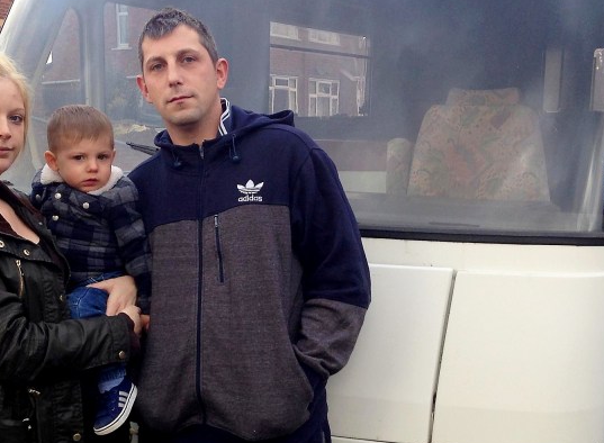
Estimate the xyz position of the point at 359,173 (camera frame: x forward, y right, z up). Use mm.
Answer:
(2955, 177, 146)

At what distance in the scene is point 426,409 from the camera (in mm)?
2481

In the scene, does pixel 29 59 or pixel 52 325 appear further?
pixel 29 59

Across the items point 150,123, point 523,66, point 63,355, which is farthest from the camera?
point 150,123

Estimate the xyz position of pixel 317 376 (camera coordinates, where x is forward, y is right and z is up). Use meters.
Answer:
(2.34, 0.04, -0.38)

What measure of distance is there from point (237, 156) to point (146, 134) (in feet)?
3.75

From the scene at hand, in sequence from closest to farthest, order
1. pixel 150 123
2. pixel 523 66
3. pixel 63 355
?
pixel 63 355, pixel 523 66, pixel 150 123

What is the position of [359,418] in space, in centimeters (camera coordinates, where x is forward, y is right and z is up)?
(255, 15, -53)

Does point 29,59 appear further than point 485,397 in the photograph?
Yes

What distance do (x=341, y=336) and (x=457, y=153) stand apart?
2.66ft

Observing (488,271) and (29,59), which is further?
(29,59)

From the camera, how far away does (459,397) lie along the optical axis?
96.7 inches

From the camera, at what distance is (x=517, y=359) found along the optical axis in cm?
242

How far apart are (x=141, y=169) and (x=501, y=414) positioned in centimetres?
111

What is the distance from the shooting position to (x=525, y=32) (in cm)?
284

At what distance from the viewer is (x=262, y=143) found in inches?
92.5

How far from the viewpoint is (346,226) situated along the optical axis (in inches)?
91.5

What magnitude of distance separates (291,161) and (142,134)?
3.98ft

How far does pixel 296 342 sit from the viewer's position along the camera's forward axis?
91.3 inches

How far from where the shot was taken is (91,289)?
235 centimetres

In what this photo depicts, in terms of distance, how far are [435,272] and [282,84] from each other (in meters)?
1.08

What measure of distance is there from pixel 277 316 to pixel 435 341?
488 mm

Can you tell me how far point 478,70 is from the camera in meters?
2.89
